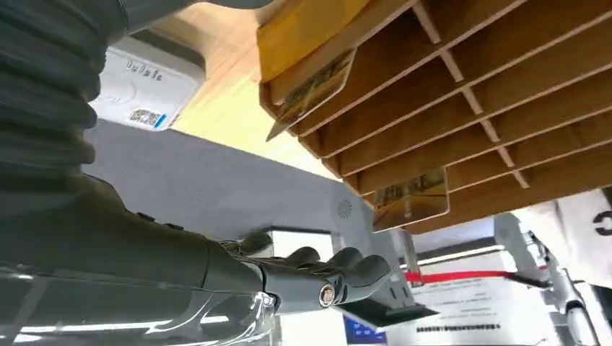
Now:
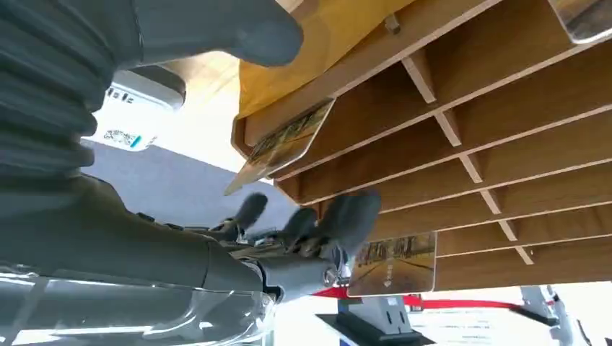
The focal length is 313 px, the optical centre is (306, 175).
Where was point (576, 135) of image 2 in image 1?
[557, 60]
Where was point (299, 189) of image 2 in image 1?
[320, 143]
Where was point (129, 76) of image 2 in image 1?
[155, 53]
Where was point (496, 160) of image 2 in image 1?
[494, 89]
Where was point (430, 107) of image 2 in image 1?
[436, 47]
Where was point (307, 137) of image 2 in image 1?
[339, 78]
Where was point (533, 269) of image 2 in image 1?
[529, 193]
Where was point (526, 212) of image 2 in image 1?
[520, 136]
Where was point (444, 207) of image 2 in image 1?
[449, 144]
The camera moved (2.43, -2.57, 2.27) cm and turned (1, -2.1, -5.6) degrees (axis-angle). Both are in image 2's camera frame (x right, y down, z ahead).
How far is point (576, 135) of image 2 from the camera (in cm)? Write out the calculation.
Same point in image 1: (557, 60)
Lens distortion: small
Corrected for the turn = (557, 60) rotated by (-1, 2.1, 5.6) degrees = (585, 89)
Disparity in y = 89 - 135 = -46 px
Pixels from centre = 89 - 175 = -86 px
Depth = (focal length * move down - pixels from centre * move ahead) / disparity = (313 * (-2.57) - (-86) * 2.27) / (-46) = (-804.41 - (-195.22)) / (-46) = -609.19 / (-46) = 13.2 cm
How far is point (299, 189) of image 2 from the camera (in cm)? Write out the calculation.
Same point in image 1: (320, 143)
Lens distortion: small
Corrected for the turn = (320, 143) rotated by (-1, 2.1, 5.6) degrees = (334, 151)
Disparity in y = 151 - 189 = -38 px
Pixels from centre = 151 - 175 = -24 px
Depth = (focal length * move down - pixels from centre * move ahead) / disparity = (313 * (-2.57) - (-24) * 2.27) / (-38) = (-804.41 - (-54.48)) / (-38) = -749.93 / (-38) = 19.7 cm
